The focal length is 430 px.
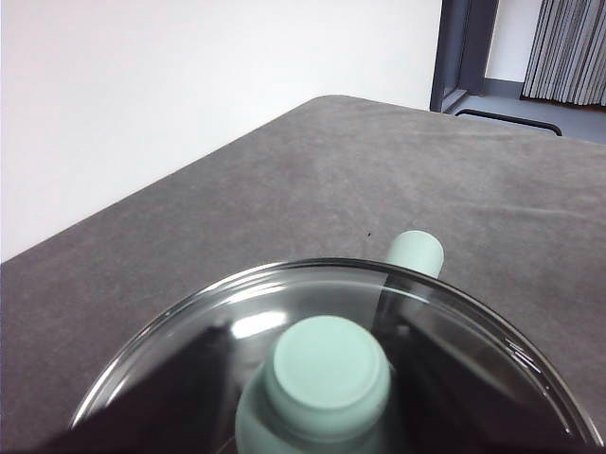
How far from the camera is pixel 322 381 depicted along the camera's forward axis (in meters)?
0.10

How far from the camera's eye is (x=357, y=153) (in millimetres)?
608

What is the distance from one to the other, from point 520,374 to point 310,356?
0.07 m

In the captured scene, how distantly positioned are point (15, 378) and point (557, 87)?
10.670 ft

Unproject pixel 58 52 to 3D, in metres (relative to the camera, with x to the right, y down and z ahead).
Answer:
(-0.241, -0.168, 0.412)

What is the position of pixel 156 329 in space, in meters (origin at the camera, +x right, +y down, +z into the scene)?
(-0.055, 0.037, 0.155)

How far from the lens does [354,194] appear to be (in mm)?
520

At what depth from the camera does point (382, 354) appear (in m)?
0.10

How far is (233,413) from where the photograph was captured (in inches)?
4.72

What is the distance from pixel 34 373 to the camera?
12.68 inches

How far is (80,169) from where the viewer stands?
46.9 centimetres

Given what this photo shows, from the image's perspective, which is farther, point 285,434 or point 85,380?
point 85,380

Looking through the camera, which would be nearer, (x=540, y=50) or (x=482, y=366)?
(x=482, y=366)

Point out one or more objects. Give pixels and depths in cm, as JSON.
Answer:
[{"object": "lid", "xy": [283, 293], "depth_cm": 18.1}]

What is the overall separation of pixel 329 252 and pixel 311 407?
341 millimetres

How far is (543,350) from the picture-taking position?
33.0 cm

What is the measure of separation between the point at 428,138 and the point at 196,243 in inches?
15.13

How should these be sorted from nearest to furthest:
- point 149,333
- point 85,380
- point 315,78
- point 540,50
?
point 149,333, point 85,380, point 315,78, point 540,50
